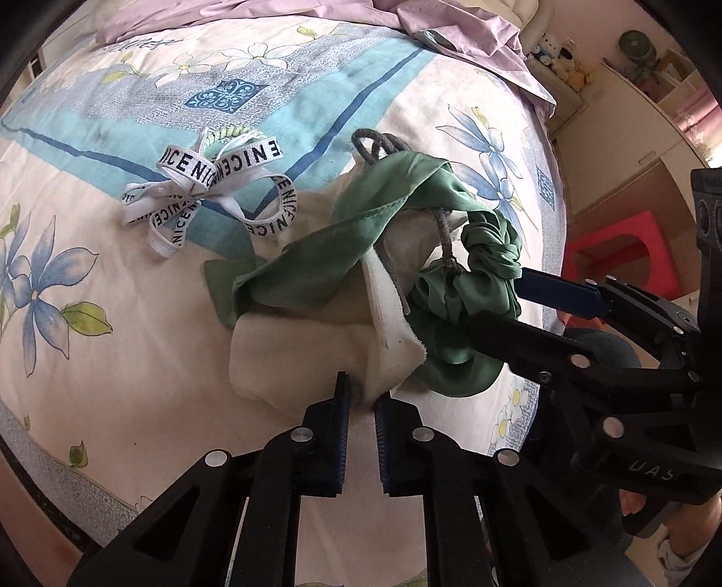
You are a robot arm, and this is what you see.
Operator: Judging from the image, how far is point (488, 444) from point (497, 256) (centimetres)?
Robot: 14.5
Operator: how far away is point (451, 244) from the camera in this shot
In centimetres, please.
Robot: 12.6
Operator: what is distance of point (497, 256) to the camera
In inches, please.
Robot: 4.6
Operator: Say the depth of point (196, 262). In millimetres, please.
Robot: 150
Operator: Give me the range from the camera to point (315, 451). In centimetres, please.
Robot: 7.5
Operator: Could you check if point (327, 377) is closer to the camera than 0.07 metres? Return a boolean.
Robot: False
